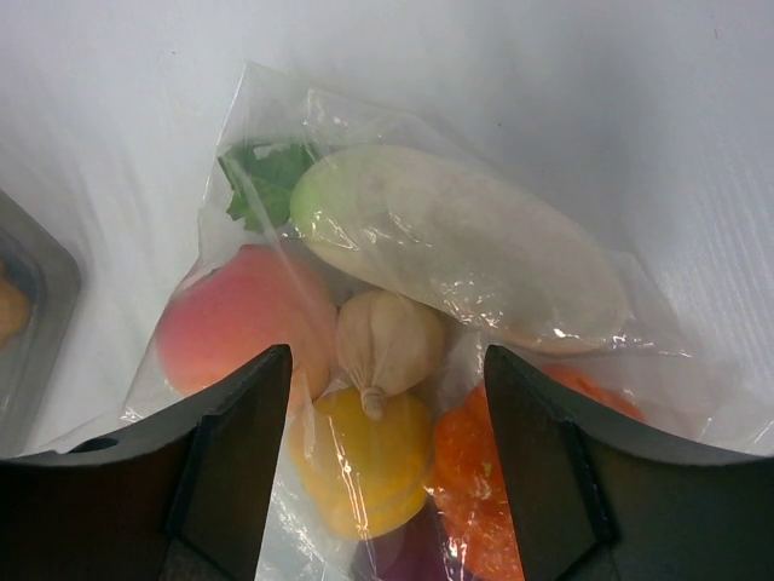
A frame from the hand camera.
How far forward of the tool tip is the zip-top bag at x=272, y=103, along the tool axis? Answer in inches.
approx. 5.4 in
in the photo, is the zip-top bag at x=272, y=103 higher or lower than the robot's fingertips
higher
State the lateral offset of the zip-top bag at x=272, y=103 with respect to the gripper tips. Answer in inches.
2.2 in left
